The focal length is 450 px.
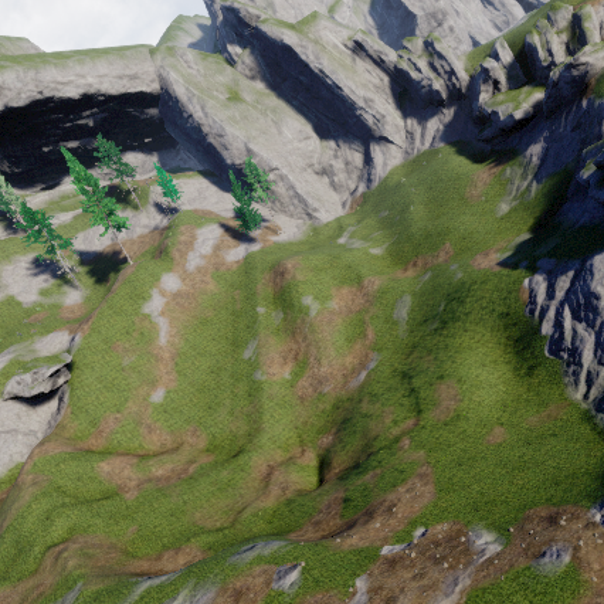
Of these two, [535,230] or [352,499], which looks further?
[535,230]

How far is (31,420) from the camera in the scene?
53.5m

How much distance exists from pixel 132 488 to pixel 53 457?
9376 mm

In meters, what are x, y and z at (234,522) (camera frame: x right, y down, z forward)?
(-5.18, 17.56, 35.71)

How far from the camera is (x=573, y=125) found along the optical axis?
47670 mm

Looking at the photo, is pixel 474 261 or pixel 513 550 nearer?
pixel 513 550

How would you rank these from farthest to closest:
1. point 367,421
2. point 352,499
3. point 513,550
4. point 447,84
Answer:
point 447,84 → point 367,421 → point 352,499 → point 513,550

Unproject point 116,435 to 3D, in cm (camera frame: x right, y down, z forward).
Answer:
(-1932, 1448, 5038)

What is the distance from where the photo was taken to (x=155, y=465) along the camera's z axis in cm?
4577

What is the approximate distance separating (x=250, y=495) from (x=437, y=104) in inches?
2506

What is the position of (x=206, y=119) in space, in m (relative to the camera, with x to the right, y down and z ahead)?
(-15.02, -29.51, 79.85)

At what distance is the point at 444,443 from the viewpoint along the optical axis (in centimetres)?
3177

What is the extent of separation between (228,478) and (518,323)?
29.4 meters

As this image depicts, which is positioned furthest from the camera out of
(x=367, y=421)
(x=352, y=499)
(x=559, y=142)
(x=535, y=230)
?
(x=559, y=142)

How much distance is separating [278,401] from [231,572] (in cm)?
2342

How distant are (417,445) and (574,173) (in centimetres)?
3345

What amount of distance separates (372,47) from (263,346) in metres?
53.8

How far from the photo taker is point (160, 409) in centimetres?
5234

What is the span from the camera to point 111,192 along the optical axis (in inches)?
3284

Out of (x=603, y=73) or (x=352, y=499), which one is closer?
(x=352, y=499)

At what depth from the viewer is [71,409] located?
53.4 meters

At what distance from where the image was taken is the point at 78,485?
142ft

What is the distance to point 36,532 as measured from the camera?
38.6 metres
